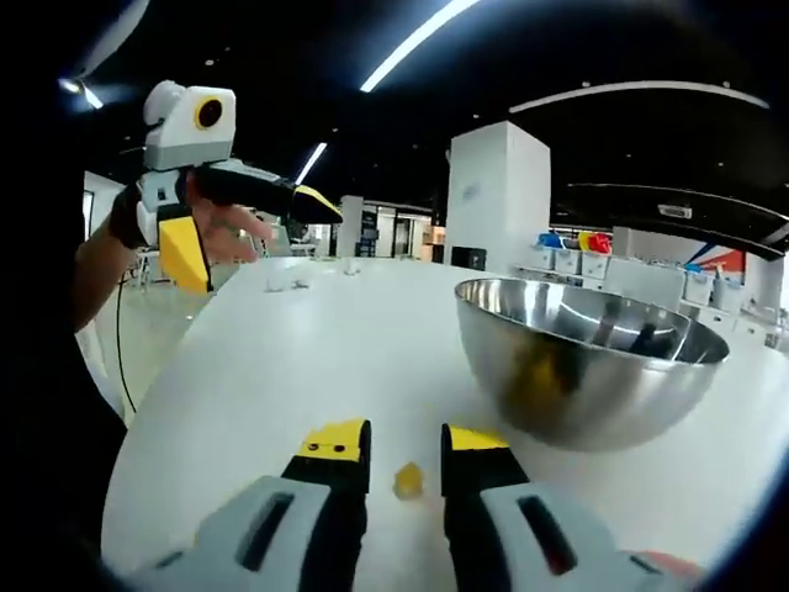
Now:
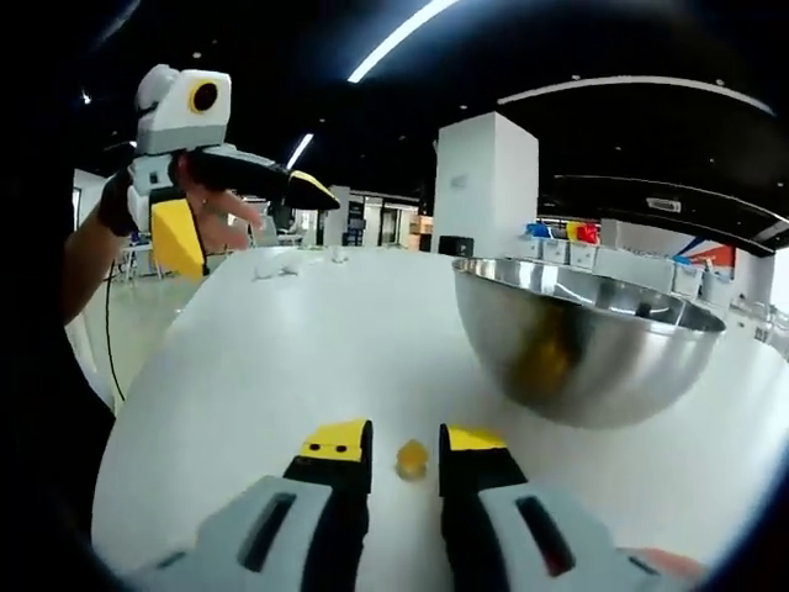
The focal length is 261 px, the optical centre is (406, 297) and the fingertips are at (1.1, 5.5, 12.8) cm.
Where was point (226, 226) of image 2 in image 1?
[235, 238]
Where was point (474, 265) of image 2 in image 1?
[477, 289]
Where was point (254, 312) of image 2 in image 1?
[264, 326]
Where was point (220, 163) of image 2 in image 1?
[226, 178]
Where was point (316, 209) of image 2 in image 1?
[322, 223]
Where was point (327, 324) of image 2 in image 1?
[335, 340]
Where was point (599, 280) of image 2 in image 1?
[605, 298]
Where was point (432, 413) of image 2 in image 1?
[434, 424]
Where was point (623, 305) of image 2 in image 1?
[628, 324]
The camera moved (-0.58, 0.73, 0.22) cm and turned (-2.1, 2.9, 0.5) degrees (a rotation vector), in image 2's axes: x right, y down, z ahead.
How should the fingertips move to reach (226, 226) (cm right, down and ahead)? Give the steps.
Match in image 1: (235, 238)
Lens distortion: too large to triangulate
Estimated depth ≈ 20.2 cm
Right of the camera ≈ -17.6 cm
Down from the camera ≈ -6.9 cm
Offset = (right, down, depth) - fingertips = (-17.6, -6.9, 20.2) - (1.1, 5.5, 12.8) = (-18.7, -12.4, 7.4) cm
Is that point where the fingertips would close? no
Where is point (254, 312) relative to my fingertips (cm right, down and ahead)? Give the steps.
Match in image 1: (264, 326)
Lens distortion: too large to triangulate
Estimated depth ≈ 29.4 cm
Right of the camera ≈ -19.6 cm
Down from the camera ≈ 2.0 cm
Offset = (right, down, depth) - fingertips = (-19.6, 2.0, 29.4) - (1.1, 5.5, 12.8) = (-20.7, -3.5, 16.6) cm
Is that point where the fingertips would close? no
